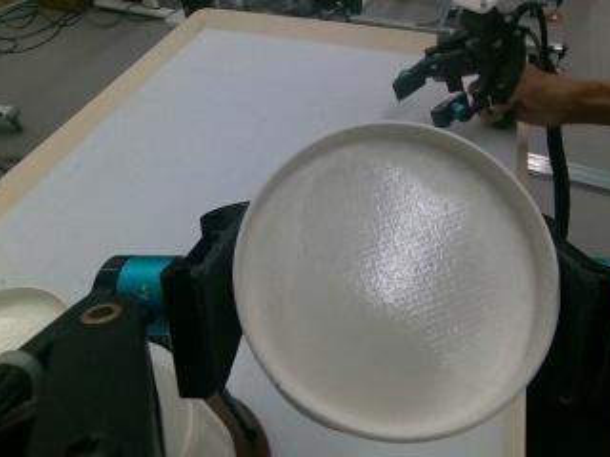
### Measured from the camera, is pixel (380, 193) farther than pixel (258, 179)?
No.

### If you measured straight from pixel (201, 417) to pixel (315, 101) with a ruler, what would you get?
Looks like 16.7 inches.

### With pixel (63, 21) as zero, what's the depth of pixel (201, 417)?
Depth difference is -75.7 inches.

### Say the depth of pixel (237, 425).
It's roughly 11.3 inches from the lens.

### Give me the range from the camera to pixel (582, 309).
Around 2.9 inches.

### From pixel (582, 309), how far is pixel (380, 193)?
About 1.8 inches, straight-line.

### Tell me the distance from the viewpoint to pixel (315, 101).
21.4 inches from the camera.

